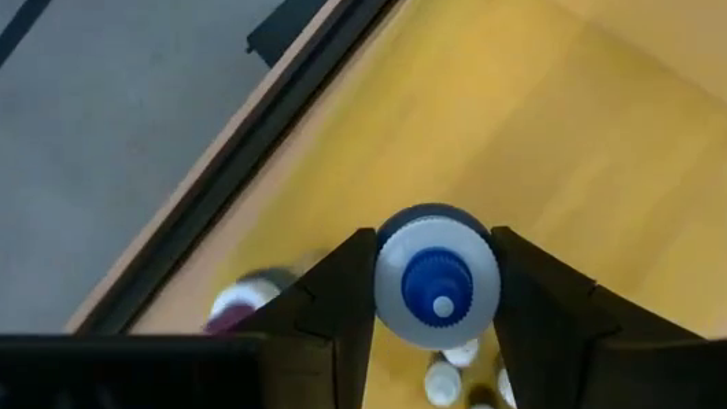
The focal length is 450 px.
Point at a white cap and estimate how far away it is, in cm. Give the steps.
Position in the image: (442, 382)
Edges: (424, 384), (461, 384)
Size in the image = 461 - 424 = 37 px
Actual size: about 1.9 cm
Depth = focal length * actual size / size in the image = 450 * 1.9 / 37 = 23.1 cm
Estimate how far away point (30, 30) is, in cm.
136.4
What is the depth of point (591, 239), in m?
0.255
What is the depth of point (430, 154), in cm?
27.5
